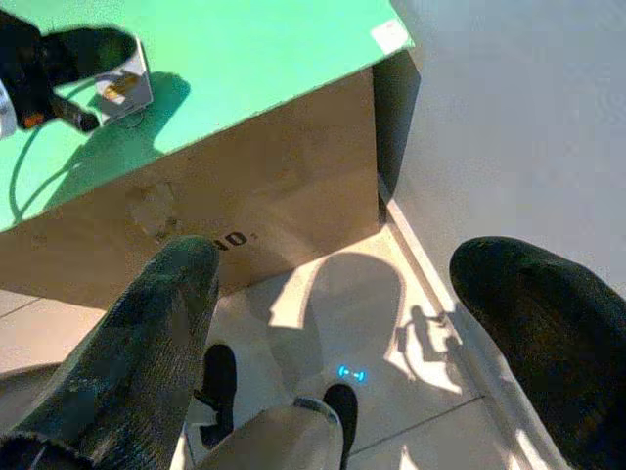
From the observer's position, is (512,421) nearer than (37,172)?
No

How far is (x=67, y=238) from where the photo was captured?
1.269 feet

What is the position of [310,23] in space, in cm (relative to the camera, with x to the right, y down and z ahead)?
(-0.1, -17.9, 34.1)

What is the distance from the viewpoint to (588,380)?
0.064m

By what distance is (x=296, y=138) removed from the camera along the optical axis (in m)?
0.369

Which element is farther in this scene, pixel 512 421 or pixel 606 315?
pixel 512 421

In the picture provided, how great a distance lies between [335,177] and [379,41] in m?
0.178

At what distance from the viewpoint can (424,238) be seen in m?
0.607

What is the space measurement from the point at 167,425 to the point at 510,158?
28.4cm

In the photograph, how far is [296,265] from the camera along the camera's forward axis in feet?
2.502

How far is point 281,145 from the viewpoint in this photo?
369 millimetres

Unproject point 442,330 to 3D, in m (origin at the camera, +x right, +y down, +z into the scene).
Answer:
(0.224, 0.172, 0.678)

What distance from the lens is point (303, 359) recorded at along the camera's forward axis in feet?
2.342

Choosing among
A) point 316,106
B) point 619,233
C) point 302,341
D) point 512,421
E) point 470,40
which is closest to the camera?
point 619,233

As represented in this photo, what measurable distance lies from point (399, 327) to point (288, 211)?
0.328m

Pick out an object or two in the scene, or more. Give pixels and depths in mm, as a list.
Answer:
- tiled floor (333, 323): 724 mm

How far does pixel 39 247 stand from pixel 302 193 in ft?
0.908

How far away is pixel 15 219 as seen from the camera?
34.1cm
